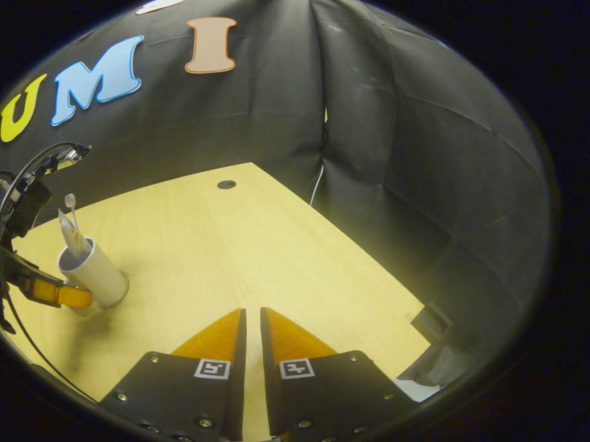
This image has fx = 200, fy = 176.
(1) Depth check: which is nearer the camera, the spot at pixel (301, 221) or the cup at pixel (96, 277)?
Solution: the cup at pixel (96, 277)
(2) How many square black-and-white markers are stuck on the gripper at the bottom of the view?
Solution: There are two square markers, one on each finger.
(3) Between the spot at pixel (334, 284) and the spot at pixel (284, 325), what's the distance?
Solution: ~18.0 cm
(4) What's the as-the-crow-flies distance from the cup at pixel (96, 277) to the spot at pixel (339, 300)?
Solution: ~32.5 cm
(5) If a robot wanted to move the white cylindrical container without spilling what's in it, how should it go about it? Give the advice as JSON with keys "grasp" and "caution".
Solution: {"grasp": "close the fingers gently around the sides of the container", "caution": "keep it upright so the items standing inside don't fall out, and avoid bumping the other gripper beside it"}
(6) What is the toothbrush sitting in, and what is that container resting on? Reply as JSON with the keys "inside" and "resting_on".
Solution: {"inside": "white cup", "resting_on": "pale wooden table"}
(7) What's the z-distance of the spot at pixel (284, 325) from the camera?
Solution: ~11.4 cm
